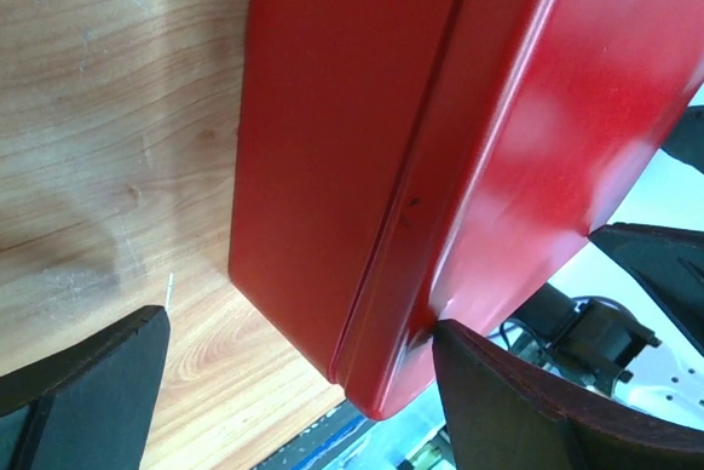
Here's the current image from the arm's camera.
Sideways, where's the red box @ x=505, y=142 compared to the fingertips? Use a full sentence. Centering the tool tip on the red box @ x=505, y=142 calls for a sideways translation of 39 millimetres to the right.
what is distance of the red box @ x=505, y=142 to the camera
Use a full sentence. The camera depth at the red box @ x=505, y=142 is 98 millimetres.
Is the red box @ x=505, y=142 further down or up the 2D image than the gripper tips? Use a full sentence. The red box @ x=505, y=142 is further up in the 2D image.
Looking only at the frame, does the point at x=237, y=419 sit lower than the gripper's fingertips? Yes.
